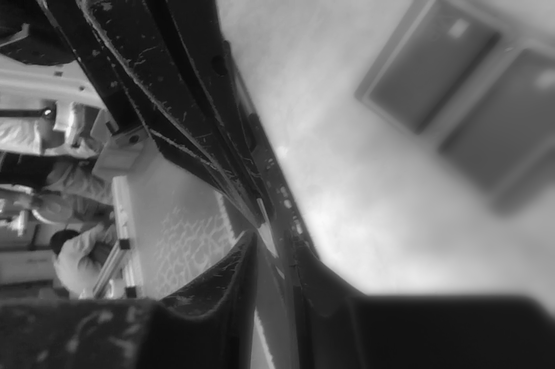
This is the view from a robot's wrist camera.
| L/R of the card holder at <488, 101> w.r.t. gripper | right |
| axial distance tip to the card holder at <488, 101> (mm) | 112 |
